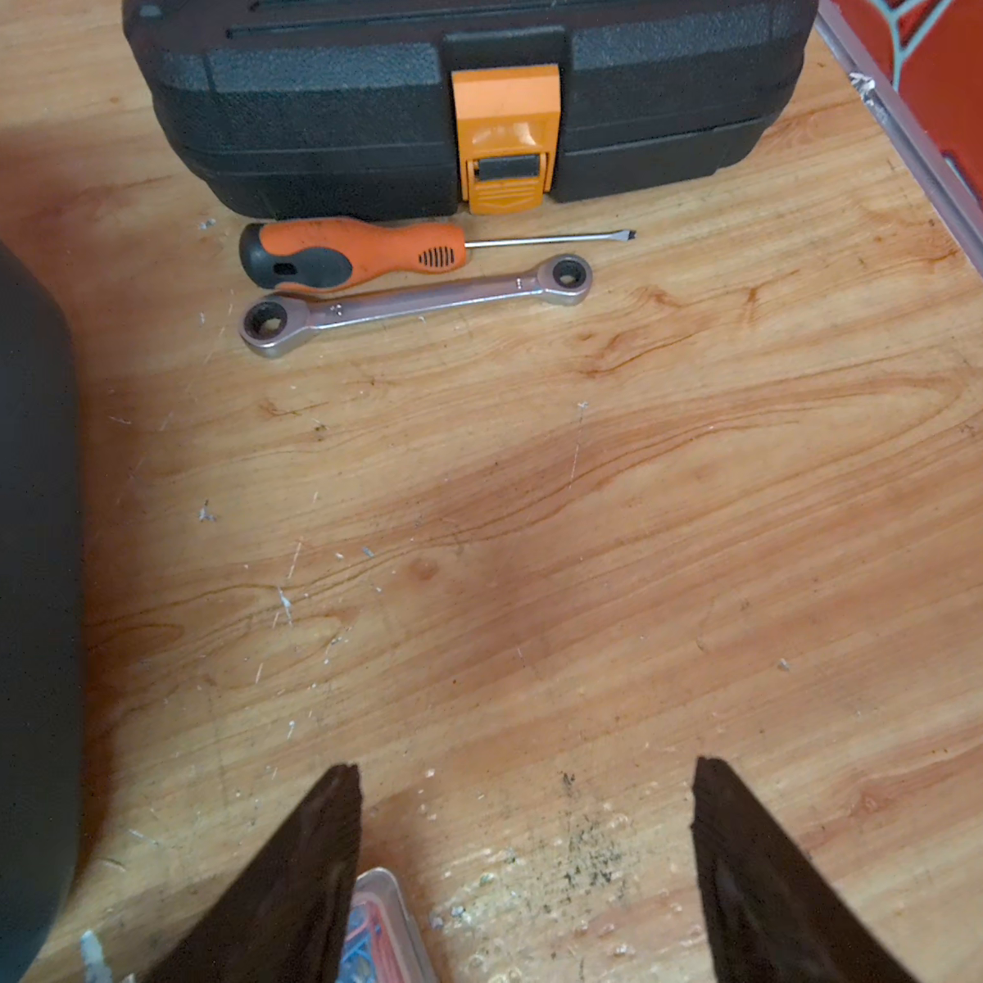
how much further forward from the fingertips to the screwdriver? 15.5 cm
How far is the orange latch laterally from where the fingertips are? 1.0 cm to the left
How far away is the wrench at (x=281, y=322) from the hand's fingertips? 18.8 cm
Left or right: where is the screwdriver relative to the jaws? Left
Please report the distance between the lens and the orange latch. 18.8 cm
